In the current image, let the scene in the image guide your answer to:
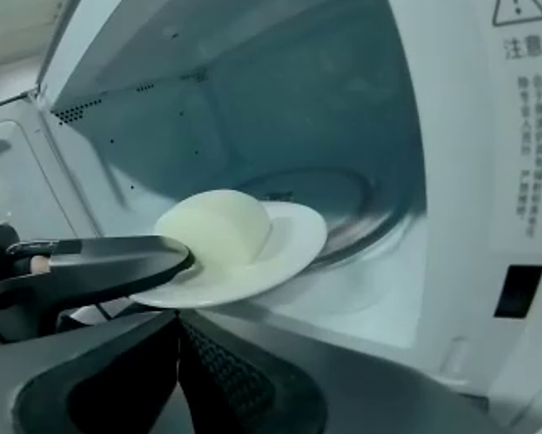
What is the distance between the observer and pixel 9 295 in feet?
0.249

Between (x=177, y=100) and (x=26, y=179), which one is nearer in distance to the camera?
(x=26, y=179)

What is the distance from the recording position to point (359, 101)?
1.010 ft

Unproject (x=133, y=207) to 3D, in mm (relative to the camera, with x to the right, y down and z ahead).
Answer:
(-165, -9, 279)

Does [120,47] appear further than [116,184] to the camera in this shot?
No

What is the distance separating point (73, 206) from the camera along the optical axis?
0.214 m

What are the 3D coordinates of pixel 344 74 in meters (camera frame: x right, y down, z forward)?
(0.099, -0.168, 0.296)

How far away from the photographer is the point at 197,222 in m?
0.158

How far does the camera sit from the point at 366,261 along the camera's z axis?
157 millimetres

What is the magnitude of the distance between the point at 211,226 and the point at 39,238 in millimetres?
202

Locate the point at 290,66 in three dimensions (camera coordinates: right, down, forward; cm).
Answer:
(3.6, -19.6, 31.5)

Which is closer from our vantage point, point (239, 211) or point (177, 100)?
point (239, 211)

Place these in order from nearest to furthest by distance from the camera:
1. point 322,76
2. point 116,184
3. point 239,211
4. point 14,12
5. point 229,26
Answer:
1. point 239,211
2. point 229,26
3. point 116,184
4. point 322,76
5. point 14,12

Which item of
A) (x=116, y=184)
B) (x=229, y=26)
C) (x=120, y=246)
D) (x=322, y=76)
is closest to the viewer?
(x=120, y=246)

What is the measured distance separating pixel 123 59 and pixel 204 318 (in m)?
0.213

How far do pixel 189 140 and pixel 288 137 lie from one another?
0.150 m

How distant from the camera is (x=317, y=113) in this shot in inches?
13.38

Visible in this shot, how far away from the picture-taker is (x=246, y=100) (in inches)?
14.45

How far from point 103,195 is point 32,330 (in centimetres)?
19.0

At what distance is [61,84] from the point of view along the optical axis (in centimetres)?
13.6

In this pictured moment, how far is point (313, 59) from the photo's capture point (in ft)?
0.979

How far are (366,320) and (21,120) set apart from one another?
321mm

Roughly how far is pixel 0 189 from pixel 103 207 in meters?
0.114
